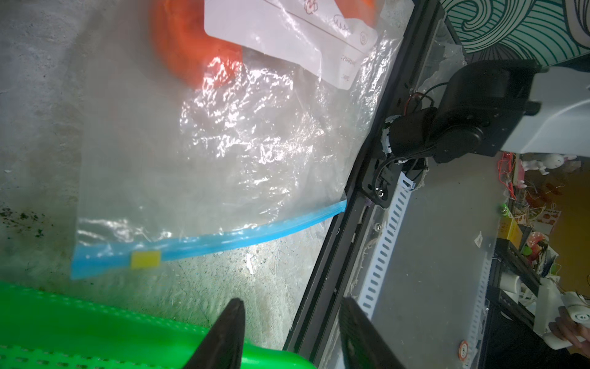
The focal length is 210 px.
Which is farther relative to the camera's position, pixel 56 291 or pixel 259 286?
pixel 259 286

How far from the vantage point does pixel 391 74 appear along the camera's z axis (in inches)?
13.10

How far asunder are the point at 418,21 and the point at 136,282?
21.31 inches

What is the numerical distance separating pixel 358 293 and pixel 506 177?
53.2 cm

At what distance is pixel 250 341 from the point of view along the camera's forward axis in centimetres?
22.6

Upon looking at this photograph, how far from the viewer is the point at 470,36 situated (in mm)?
432

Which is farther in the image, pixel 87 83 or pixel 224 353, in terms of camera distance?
pixel 87 83

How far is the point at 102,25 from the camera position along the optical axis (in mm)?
168

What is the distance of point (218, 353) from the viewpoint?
0.062m

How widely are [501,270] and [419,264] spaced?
1.104 feet

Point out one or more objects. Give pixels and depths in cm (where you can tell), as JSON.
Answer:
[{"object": "white label", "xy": [287, 34]}, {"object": "blue zip strip", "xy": [223, 237], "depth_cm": 21.1}]

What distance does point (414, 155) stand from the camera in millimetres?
286

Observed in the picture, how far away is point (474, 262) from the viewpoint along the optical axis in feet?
1.484

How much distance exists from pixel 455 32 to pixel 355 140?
0.376 metres

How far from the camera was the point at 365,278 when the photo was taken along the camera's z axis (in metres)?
0.300

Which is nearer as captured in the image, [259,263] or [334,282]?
[259,263]

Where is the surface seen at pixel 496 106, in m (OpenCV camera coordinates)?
(0.192, -0.071, 0.194)

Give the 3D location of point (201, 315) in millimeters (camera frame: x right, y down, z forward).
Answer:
(-89, 118, 204)
